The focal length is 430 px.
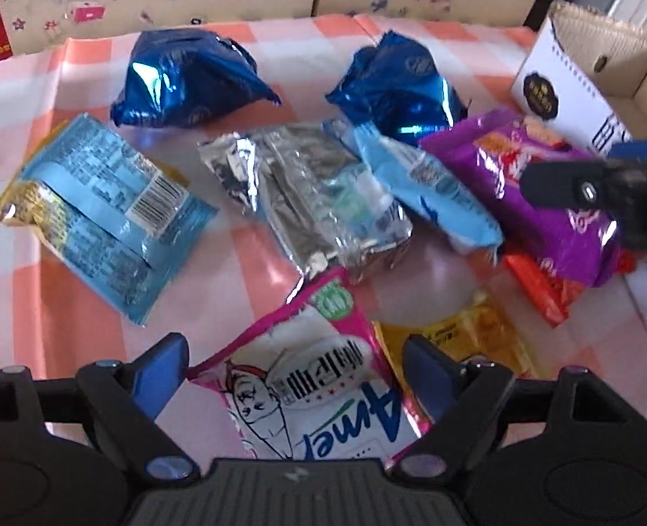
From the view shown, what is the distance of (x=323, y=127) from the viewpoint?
202 mm

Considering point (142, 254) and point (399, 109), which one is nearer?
point (142, 254)

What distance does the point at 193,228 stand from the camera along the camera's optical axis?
190 millimetres

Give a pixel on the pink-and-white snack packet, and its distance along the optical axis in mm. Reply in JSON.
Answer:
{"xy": [319, 389], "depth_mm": 128}

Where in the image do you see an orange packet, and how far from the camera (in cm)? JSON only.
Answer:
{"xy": [542, 288], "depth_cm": 17.6}

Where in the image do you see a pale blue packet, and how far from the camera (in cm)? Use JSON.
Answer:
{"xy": [105, 215], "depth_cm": 16.1}

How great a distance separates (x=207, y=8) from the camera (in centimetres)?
29.6

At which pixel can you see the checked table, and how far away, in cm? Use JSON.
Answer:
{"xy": [13, 291], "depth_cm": 15.8}

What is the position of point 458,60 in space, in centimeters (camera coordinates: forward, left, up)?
(32.5, -11.7, 16.9)

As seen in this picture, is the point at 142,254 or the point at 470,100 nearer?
the point at 142,254

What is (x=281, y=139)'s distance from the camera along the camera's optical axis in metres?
0.188

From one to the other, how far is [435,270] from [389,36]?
147mm

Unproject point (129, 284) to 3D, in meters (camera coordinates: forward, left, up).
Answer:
(0.161, 0.078, -0.009)

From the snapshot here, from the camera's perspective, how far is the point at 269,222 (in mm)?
173

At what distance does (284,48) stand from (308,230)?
0.189 metres

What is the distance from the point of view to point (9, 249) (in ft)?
0.548

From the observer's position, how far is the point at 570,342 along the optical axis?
20.0cm

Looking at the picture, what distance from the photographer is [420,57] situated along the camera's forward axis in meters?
0.215

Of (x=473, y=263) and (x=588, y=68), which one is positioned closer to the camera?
(x=473, y=263)

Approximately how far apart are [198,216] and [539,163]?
5.90 inches

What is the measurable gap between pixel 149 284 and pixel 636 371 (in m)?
0.265
